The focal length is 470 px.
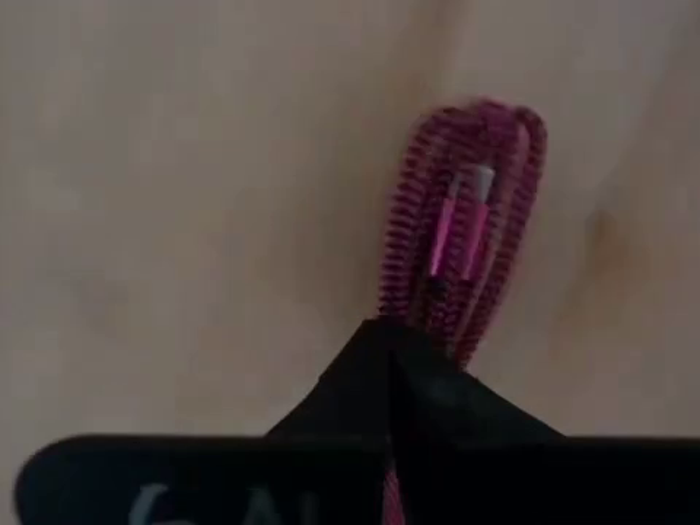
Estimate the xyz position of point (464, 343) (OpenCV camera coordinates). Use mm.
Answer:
(30, 22, 127)

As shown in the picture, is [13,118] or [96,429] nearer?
[13,118]

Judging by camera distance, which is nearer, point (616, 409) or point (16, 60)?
point (16, 60)

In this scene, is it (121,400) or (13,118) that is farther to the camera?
(121,400)

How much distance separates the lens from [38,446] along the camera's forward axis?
5.54 inches

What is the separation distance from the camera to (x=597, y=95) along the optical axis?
11.6cm

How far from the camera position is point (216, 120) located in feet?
0.382

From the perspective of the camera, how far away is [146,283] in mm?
127

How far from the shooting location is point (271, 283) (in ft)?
0.419

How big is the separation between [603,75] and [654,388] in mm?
89

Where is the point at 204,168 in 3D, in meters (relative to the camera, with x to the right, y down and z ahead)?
(-0.037, -0.024, 0.120)

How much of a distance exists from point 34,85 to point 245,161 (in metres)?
0.055

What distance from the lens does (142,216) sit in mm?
123

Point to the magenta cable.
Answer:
(464, 232)

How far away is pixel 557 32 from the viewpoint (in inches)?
4.41

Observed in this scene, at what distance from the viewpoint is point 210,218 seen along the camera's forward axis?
0.123m

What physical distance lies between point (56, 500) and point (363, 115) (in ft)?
0.333
